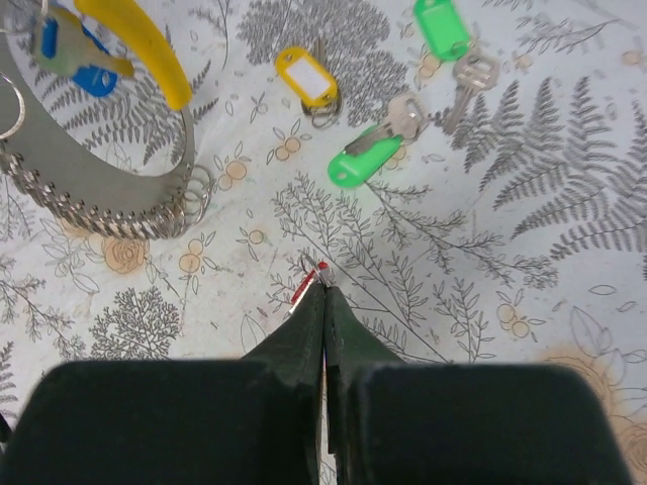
So that the arms' paths don't cross, which object should the right-hand arm in the image handle, the green tag at (x=446, y=34) or the yellow tag at (x=301, y=73)? The green tag
If someone blew on the green tag at (x=446, y=34) from the side facing away from the middle of the photo, which way would it drift in the image, left or right? Left
